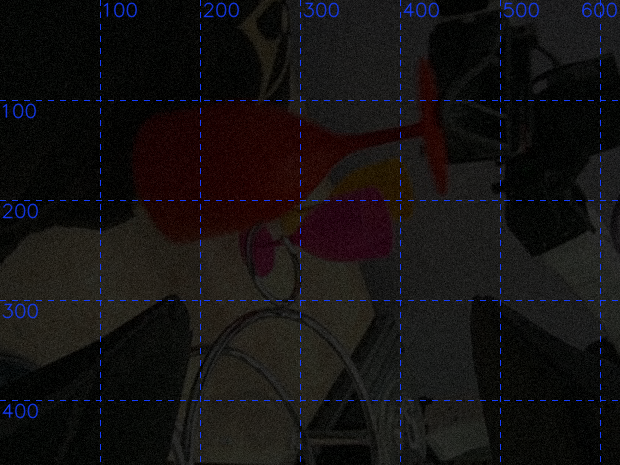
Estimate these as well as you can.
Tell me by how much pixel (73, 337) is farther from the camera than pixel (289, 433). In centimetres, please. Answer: It's 7.9 cm farther away.
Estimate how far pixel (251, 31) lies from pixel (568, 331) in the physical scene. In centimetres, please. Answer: About 77.2 cm, straight-line.
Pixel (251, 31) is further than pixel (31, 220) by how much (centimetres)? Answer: Pixel (251, 31) sits 6.7 cm further back.
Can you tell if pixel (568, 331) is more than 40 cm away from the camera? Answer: Yes.
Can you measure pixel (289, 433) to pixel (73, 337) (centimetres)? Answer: It's about 20.1 cm.
